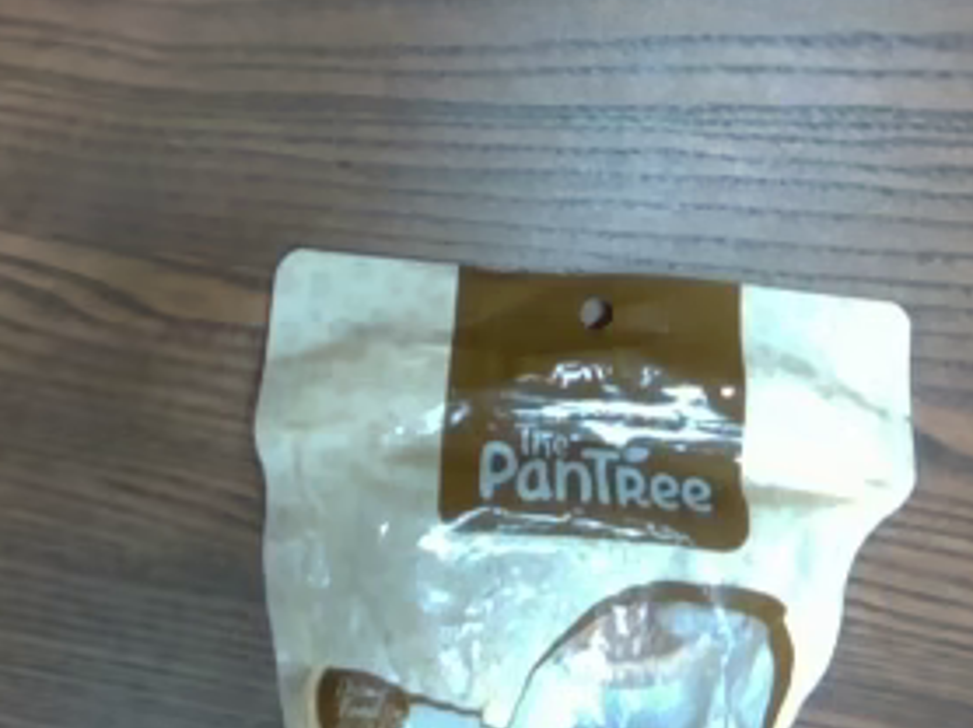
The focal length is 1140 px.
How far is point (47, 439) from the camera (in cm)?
27.8
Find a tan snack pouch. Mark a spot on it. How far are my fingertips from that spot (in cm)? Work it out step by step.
Where the fingertips would meet: at (438, 686), depth ≈ 9.5 cm
Tan snack pouch: at (589, 456), depth ≈ 26.0 cm
Forward = object depth - fingertip depth = 26.0 - 9.5 = 16.5 cm
Right of the fingertips ≈ 3.3 cm
Down from the fingertips ≈ 0.6 cm
Distance = √(forward² + right² + down²) = √(16.5² + 3.3² + 0.6²) = 16.8 cm
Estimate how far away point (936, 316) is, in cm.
28.1
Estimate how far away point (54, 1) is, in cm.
27.1
